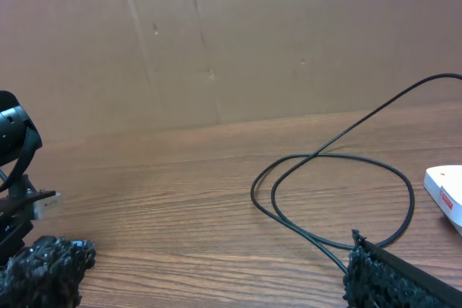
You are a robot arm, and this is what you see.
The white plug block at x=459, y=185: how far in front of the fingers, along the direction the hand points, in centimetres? 17.2 centimetres
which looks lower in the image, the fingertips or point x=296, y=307 point x=296, y=307
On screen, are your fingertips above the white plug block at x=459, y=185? no
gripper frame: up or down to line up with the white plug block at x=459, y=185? down
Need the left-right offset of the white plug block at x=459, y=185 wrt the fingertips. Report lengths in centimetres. 24.5 centimetres to the right
